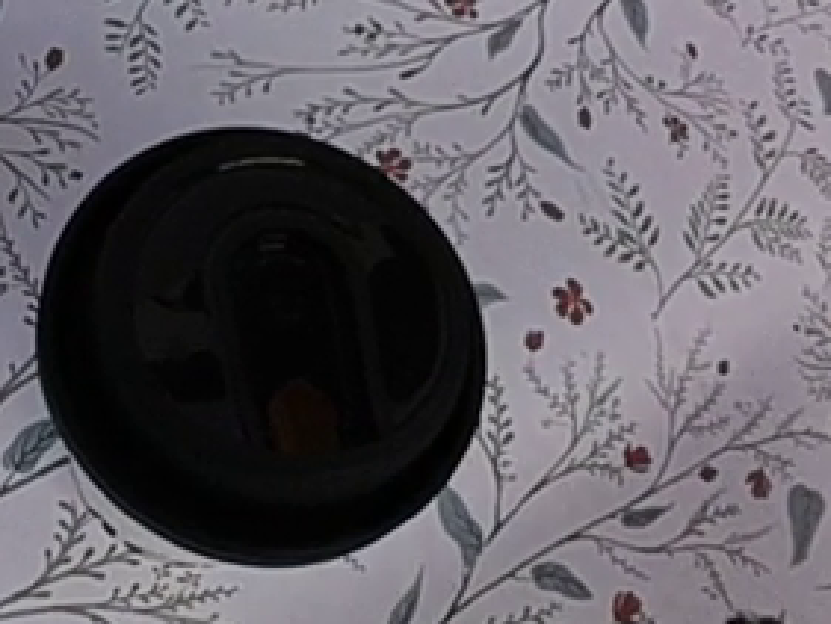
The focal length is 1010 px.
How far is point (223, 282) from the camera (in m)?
0.181
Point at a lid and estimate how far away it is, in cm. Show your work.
Position in the image: (261, 344)
Endpoints: (97, 186), (421, 510)
Apparent size = √((421 - 97)² + (510 - 186)²) = 458 px
Actual size ≈ 8.6 cm
Distance from the camera = focal length × actual size / apparent size = 1010 × 8.6 / 458 = 19.0 cm
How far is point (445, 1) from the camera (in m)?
0.405
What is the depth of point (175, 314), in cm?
17.6
